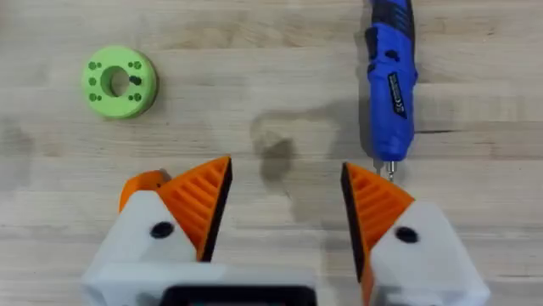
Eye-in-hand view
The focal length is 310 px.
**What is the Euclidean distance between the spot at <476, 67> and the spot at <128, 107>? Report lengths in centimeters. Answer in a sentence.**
The real-world distance between the spot at <476, 67> and the spot at <128, 107> is approximately 42.1 centimeters.

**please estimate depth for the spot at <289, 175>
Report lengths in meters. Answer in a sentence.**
The depth of the spot at <289, 175> is 0.390 meters.

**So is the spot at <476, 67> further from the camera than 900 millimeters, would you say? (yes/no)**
no

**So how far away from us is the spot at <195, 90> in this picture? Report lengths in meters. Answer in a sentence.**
The spot at <195, 90> appears at a camera distance of 0.394 meters.

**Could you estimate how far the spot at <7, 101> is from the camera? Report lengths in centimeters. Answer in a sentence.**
In camera coordinates, the spot at <7, 101> has a depth of 41.1 centimeters.

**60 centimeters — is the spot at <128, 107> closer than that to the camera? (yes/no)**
yes

